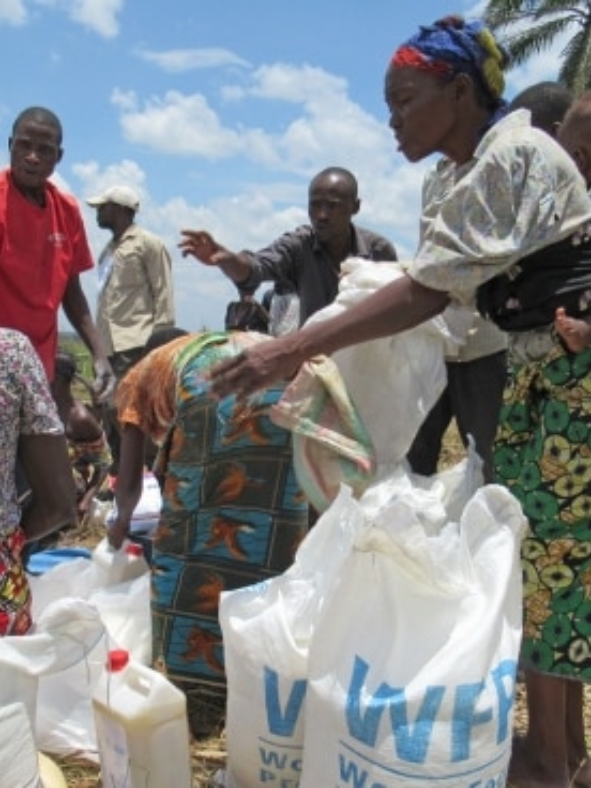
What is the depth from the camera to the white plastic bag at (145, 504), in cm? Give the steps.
Edge pixels: (145, 471), (145, 536)
Actual size parallel to the image plane ~ 24.1 cm
Size in pixels = 536 - 471 = 65 px
Focal length ~ 930 px
Depth = focal length * actual size / size in pixels = 930 * 24.1 / 65 = 344.8 cm
